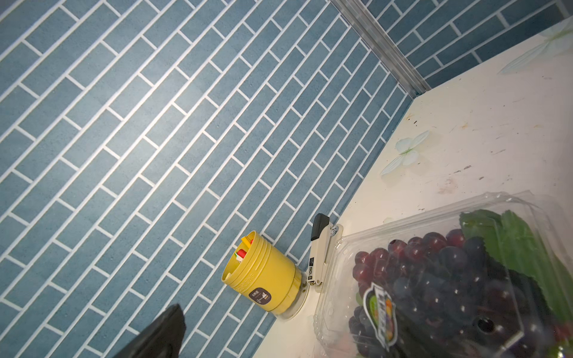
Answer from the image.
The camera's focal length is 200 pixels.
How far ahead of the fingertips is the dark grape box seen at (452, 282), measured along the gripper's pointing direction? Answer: approximately 3.9 cm
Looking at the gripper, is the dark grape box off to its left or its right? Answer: right
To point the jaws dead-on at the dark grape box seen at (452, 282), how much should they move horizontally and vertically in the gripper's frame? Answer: right by 12.4 cm, down by 3.1 cm
